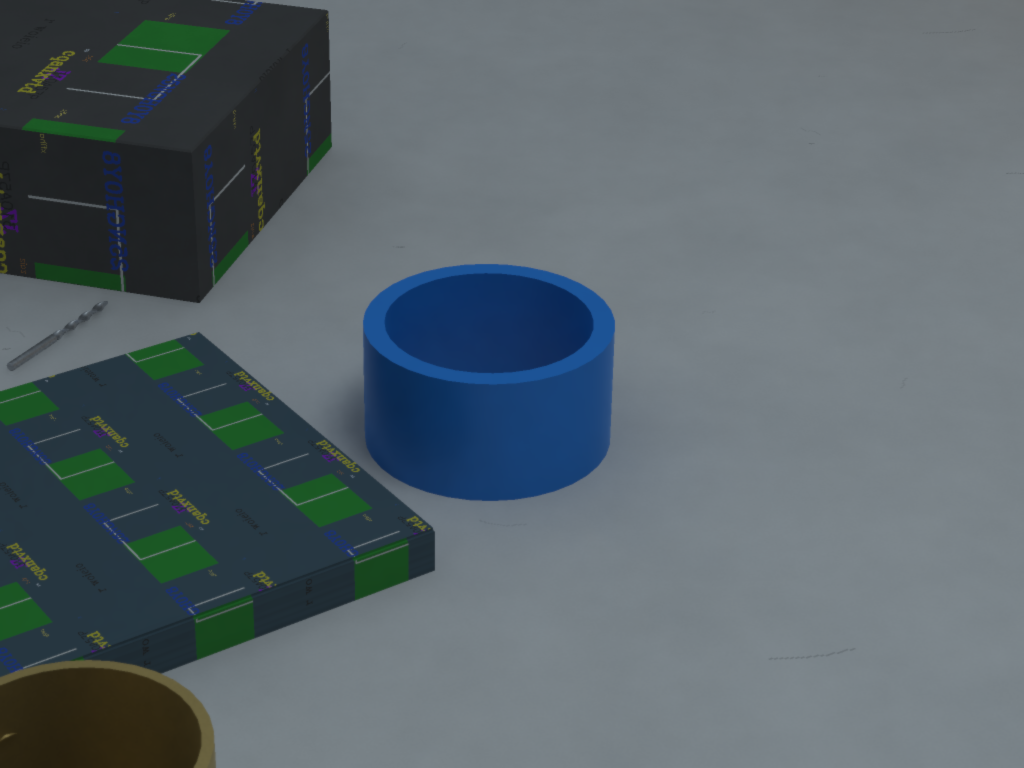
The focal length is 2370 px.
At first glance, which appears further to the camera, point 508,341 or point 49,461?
point 508,341

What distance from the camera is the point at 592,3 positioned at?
127.3 cm

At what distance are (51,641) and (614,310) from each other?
0.316 m

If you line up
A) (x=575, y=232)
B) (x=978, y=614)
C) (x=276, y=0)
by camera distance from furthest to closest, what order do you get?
1. (x=276, y=0)
2. (x=575, y=232)
3. (x=978, y=614)

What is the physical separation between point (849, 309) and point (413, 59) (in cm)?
32.3

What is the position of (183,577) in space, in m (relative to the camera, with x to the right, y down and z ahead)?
(-0.107, 0.063, 0.772)

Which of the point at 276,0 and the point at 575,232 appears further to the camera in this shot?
the point at 276,0

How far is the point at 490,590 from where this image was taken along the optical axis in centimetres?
79.8

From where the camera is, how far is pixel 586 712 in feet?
2.433

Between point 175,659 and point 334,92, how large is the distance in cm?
46.8

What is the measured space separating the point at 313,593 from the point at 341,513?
0.123 feet

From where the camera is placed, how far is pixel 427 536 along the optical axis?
0.799 meters

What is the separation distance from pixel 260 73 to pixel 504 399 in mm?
249

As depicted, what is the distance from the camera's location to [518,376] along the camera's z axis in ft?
2.713

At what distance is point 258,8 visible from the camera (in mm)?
1071

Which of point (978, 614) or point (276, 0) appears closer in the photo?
point (978, 614)

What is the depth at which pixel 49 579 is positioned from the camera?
0.770 meters

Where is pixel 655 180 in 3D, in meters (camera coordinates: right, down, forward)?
(0.065, -0.093, 1.081)

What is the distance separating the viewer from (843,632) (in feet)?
2.560

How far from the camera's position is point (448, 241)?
1.024 metres

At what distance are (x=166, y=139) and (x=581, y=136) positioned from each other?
246mm

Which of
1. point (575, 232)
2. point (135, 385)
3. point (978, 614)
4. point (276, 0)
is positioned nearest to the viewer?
point (978, 614)

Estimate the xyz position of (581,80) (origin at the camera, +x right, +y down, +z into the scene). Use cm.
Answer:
(3.5, -15.1, 118.1)
